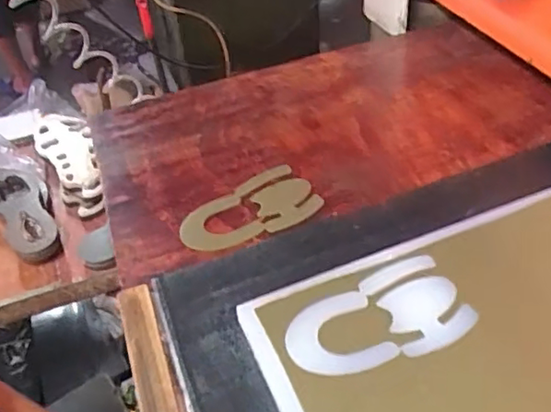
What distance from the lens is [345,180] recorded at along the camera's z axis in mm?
794

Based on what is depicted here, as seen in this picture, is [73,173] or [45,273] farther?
[73,173]

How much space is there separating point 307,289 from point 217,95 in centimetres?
44.8

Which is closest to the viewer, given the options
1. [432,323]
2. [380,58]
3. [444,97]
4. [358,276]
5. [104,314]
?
[432,323]

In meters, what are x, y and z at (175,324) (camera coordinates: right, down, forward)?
(-0.102, 0.121, 0.628)

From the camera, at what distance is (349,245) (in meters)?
0.695

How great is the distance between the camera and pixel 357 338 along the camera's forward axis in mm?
563

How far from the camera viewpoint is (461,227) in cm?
66.3

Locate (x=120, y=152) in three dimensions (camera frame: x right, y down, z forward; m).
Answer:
(-0.227, -0.078, 0.900)

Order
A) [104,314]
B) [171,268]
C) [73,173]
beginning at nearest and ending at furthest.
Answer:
[171,268], [73,173], [104,314]

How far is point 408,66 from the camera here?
995mm

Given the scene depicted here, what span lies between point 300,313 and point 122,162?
410mm

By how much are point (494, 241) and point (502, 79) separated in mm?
355

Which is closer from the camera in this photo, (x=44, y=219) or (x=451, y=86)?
(x=451, y=86)

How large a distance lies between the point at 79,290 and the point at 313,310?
52.5 centimetres

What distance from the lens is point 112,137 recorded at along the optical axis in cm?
92.9

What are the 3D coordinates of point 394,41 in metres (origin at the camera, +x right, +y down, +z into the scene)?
(0.204, -0.281, 1.074)

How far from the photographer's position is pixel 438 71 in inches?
38.34

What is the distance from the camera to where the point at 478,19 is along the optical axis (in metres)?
0.912

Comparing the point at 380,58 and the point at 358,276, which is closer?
the point at 358,276

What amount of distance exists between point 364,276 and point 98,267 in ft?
1.778

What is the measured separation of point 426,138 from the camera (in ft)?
2.795
